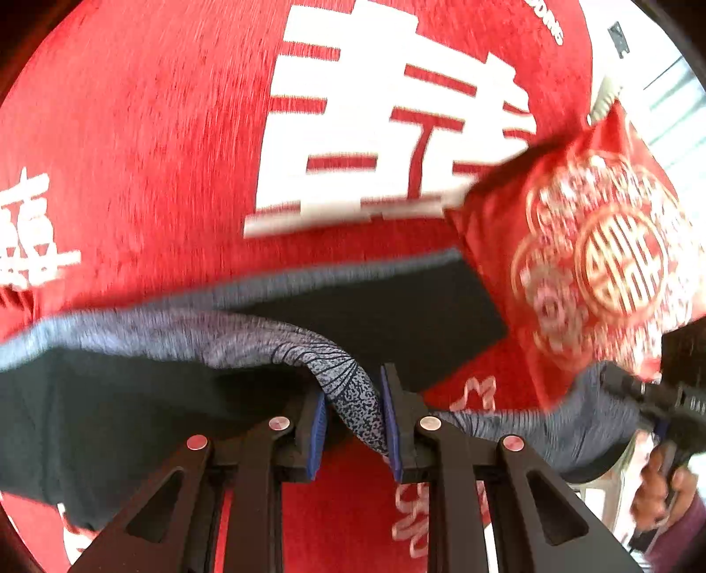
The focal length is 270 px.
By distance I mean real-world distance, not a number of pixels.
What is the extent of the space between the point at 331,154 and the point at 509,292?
9.80 inches

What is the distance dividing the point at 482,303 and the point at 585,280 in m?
0.132

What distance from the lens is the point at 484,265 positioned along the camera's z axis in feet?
1.039

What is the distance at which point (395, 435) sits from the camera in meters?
0.078

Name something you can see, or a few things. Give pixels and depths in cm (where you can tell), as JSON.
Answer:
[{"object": "pants", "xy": [388, 309], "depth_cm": 27.2}, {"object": "red bedspread", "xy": [132, 154]}]

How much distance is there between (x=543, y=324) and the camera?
26.0 centimetres

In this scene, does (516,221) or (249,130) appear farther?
(516,221)

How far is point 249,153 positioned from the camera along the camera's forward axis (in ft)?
0.607

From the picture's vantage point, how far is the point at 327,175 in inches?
9.10

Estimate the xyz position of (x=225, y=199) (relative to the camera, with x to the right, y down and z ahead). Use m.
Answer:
(-0.113, -0.086, 0.204)

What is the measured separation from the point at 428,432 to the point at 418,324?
0.204 m

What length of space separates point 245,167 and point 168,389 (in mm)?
198

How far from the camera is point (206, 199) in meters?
0.194

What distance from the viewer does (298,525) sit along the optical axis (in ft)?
0.565

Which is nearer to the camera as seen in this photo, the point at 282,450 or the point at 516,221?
the point at 282,450

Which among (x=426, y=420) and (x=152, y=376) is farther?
(x=152, y=376)

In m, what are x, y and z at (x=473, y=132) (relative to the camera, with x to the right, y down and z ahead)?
(0.129, -0.186, 0.242)

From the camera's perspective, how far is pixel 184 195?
17.9 cm
